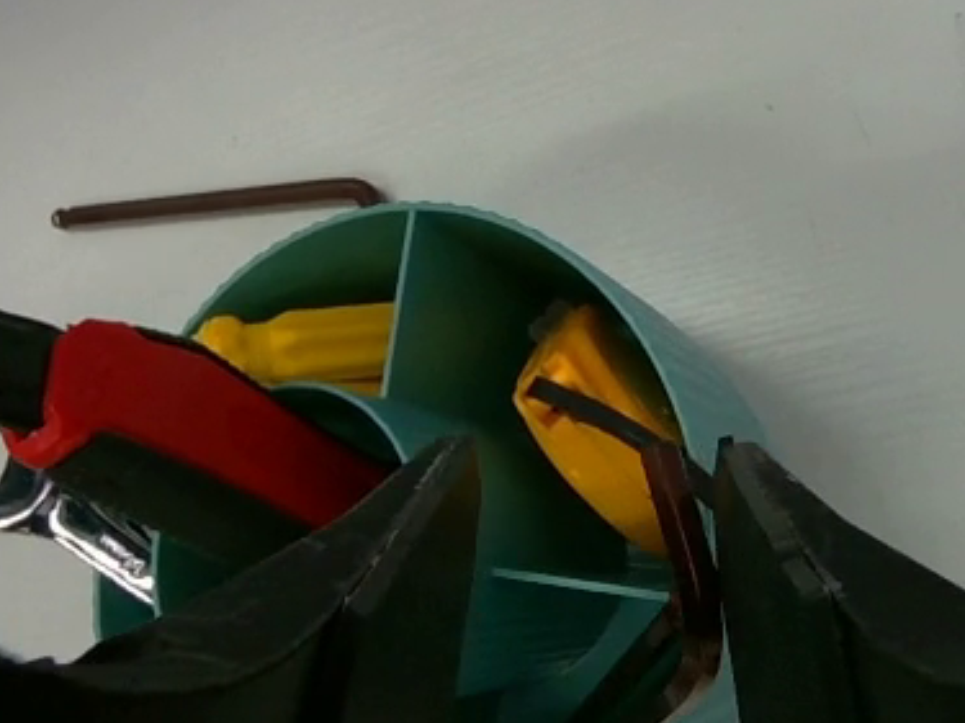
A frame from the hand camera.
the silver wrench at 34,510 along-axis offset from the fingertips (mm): 30
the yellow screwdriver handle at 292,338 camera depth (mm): 232
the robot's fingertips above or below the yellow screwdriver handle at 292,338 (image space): below
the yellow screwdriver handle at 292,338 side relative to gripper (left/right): left
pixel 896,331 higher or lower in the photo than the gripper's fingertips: higher
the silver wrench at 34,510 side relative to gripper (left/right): left
